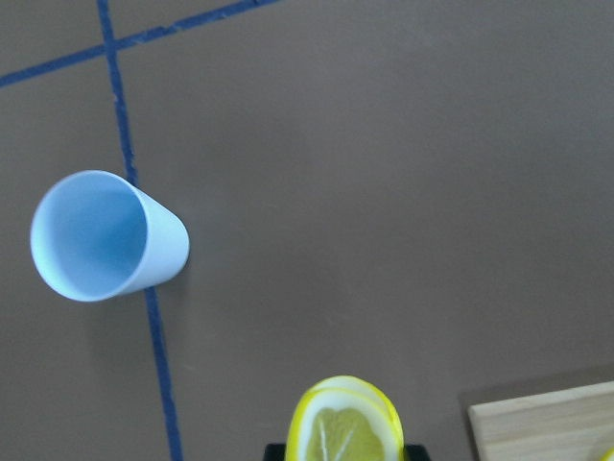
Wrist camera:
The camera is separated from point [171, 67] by 36.0 cm.
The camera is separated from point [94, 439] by 33.5 cm.
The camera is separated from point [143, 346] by 33.7 cm.
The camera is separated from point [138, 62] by 36.4 cm.
